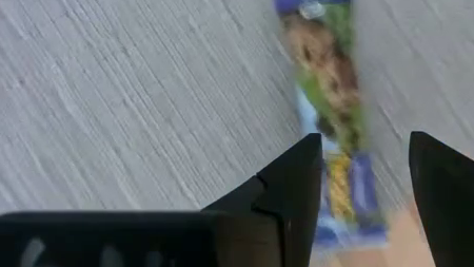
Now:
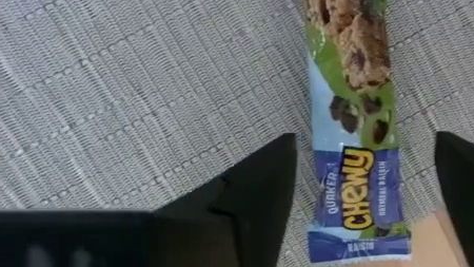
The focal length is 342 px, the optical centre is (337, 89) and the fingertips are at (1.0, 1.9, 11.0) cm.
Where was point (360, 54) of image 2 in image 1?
[336, 83]
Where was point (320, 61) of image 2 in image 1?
[306, 90]
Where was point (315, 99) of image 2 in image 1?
[303, 118]
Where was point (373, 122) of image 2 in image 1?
[350, 135]
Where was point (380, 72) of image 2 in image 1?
[353, 96]
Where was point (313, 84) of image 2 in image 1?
[301, 107]
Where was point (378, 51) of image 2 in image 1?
[350, 80]
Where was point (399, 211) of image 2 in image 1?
[377, 205]
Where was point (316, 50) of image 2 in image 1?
[302, 81]
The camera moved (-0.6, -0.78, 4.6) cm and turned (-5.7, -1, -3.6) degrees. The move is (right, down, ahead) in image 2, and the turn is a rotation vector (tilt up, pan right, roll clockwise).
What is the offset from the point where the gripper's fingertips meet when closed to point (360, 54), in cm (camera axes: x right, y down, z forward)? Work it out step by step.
Same point in image 1: (336, 83)
Lens distortion: small
Corrected for the turn = (336, 83) rotated by (5.7, 1, 3.6) degrees = (343, 49)
Disparity in x = 343 - 360 = -17 px
Pixels from centre = 343 - 337 = 6 px
Depth = (focal length * move right - pixels from centre * move ahead) / disparity = (342 * (-0.6) - 6 * 4.6) / (-17) = (-205.2 - 27.6) / (-17) = -232.8 / (-17) = 13.7 cm
Right of the camera = (x - centre x) * depth / focal length = (360 - 337) * 13.7 / 342 = 0.9 cm
Down from the camera = (y - centre y) * depth / focal length = (54 - 89) * 13.7 / 342 = -1.4 cm
Offset = (right, down, depth) - fingertips = (0.9, -1.4, 13.7) - (1.0, 1.9, 11.0) = (-0.1, -3.3, 2.7) cm
Is that point where the fingertips would close? no
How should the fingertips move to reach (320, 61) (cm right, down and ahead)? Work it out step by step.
Same point in image 1: (306, 90)
Lens distortion: small
Corrected for the turn = (306, 90) rotated by (5.7, 1, 3.6) degrees = (313, 54)
Disparity in x = 313 - 320 = -7 px, too small to triangulate
Estimated depth ~ 13.1 cm
Right of the camera = (x - centre x) * depth / focal length = (320 - 337) * 13.1 / 342 = -0.7 cm
Down from the camera = (y - centre y) * depth / focal length = (61 - 89) * 13.1 / 342 = -1.1 cm
Offset = (right, down, depth) - fingertips = (-0.7, -1.1, 13.1) - (1.0, 1.9, 11.0) = (-1.7, -3.0, 2.1) cm
Is that point where the fingertips would close? no
